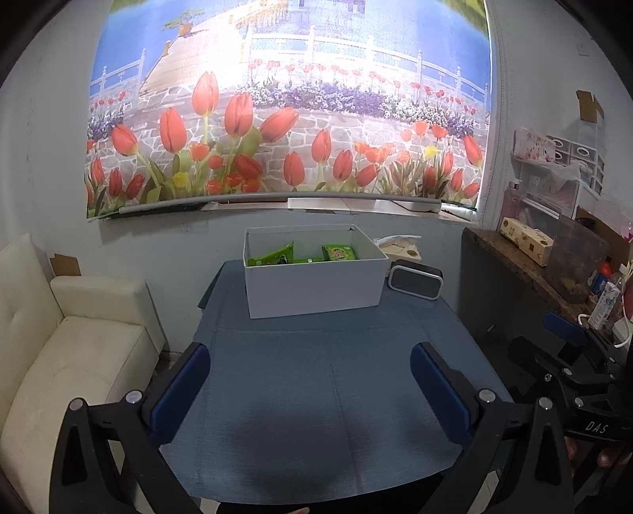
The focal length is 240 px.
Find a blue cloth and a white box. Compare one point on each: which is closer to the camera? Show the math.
Blue cloth: at (311, 407), depth: about 31.5 cm
White box: at (306, 288), depth: about 46.7 cm
Comparison: 31.5 < 46.7
Closer to the camera: blue cloth
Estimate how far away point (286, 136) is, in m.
0.590
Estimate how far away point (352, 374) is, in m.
0.372
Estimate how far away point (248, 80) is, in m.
0.482
